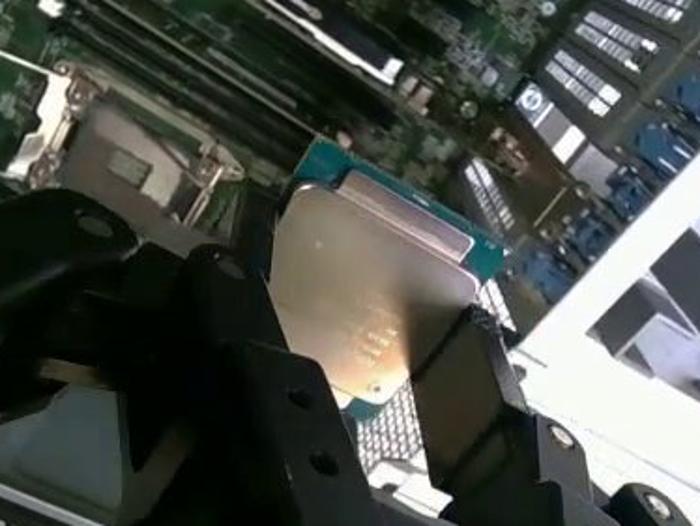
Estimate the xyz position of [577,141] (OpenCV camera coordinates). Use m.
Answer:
(0.089, -0.047, 0.295)

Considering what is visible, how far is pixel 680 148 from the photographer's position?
25.1 cm

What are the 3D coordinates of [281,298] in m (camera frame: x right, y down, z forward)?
(-0.013, 0.007, 0.145)

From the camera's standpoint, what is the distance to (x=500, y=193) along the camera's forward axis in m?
0.33

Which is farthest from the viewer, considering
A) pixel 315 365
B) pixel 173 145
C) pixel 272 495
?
pixel 173 145

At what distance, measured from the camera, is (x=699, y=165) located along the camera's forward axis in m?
0.23

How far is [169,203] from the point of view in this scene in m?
0.39

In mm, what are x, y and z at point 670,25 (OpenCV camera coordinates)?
(118, -87, 277)

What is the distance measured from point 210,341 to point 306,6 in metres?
0.22

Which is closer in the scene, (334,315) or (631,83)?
(334,315)

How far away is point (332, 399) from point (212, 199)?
0.32 m

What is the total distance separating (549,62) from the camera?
357 mm

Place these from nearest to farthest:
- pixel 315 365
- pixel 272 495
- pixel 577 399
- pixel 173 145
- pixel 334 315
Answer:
pixel 272 495
pixel 315 365
pixel 334 315
pixel 173 145
pixel 577 399

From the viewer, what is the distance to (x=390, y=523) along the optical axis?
84 mm

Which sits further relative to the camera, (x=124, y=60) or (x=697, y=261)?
(x=697, y=261)

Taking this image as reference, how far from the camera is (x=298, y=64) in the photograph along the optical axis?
0.36 metres

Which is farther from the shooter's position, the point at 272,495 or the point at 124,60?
the point at 124,60

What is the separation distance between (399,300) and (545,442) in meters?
0.04

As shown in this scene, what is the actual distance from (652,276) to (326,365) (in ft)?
1.14

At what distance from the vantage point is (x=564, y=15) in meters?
0.36

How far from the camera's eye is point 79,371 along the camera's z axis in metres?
0.10

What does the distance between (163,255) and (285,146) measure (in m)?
0.27

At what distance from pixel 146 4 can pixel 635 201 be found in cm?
23.4
